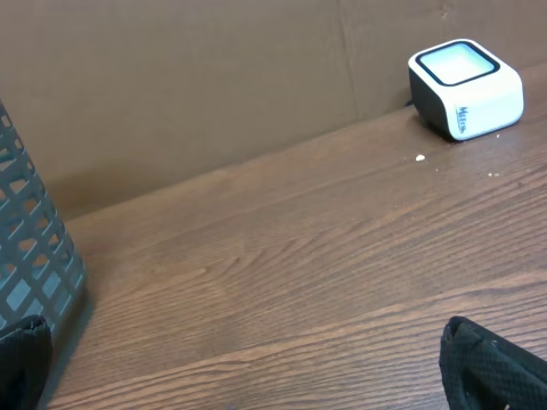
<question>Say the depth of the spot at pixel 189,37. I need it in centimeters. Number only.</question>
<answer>53.3</answer>
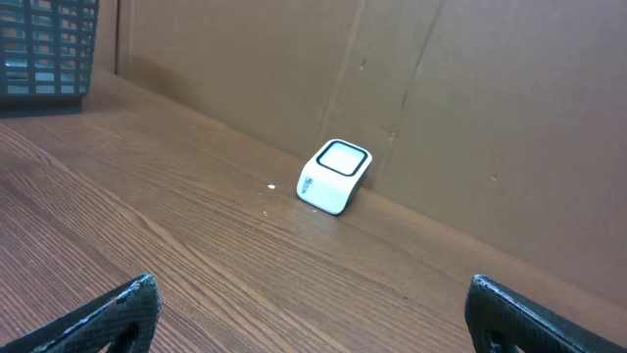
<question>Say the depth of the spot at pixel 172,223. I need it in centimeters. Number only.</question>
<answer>40.1</answer>
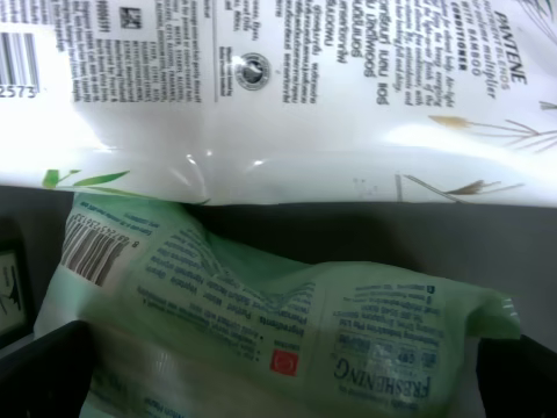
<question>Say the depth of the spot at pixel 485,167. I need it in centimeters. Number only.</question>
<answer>9.1</answer>
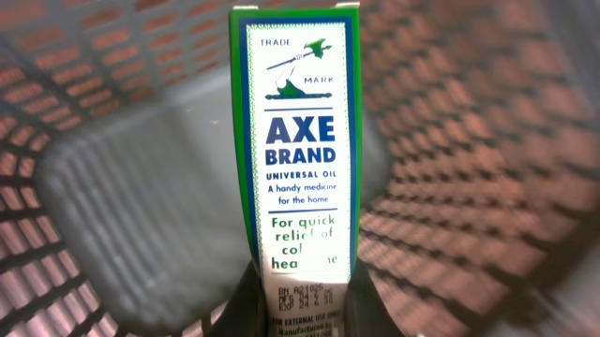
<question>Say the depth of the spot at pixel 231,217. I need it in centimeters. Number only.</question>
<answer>33.9</answer>
